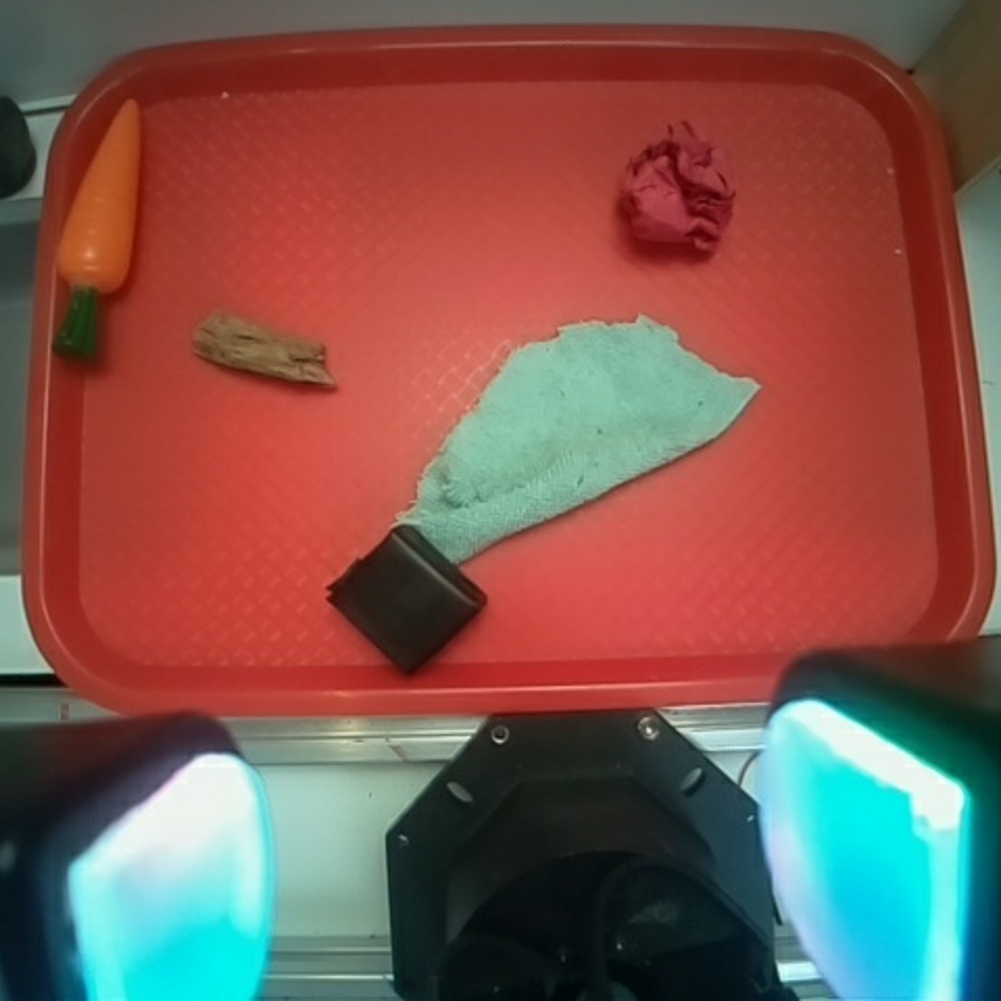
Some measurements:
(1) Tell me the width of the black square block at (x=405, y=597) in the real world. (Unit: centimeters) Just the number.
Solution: 4.7
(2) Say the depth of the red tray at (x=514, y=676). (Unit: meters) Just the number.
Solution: 0.282
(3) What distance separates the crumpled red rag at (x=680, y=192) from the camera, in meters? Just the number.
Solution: 0.286
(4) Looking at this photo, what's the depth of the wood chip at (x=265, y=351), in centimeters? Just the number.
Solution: 28.6
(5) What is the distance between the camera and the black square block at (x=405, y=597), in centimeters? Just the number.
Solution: 27.0
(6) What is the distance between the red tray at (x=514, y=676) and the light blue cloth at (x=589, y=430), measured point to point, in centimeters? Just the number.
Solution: 10.7
